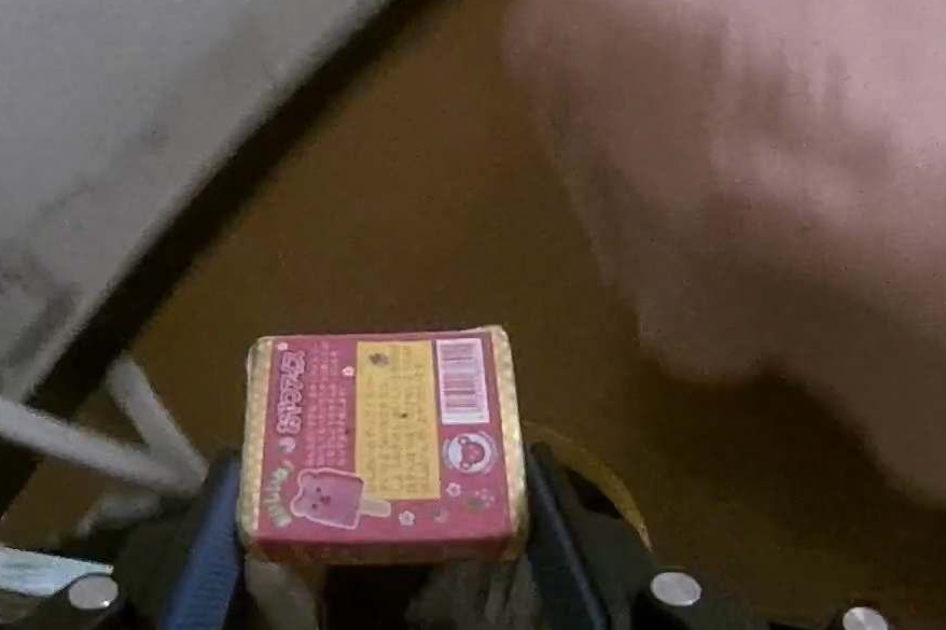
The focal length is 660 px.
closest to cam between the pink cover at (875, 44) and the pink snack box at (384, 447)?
the pink snack box
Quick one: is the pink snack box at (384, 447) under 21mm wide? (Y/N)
N
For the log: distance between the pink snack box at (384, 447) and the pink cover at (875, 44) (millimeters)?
338mm
